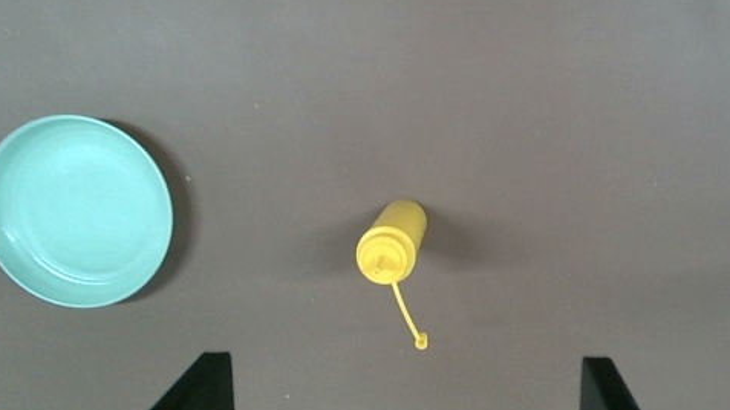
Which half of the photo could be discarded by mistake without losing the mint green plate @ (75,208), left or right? right
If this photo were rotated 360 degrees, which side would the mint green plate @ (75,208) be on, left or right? left
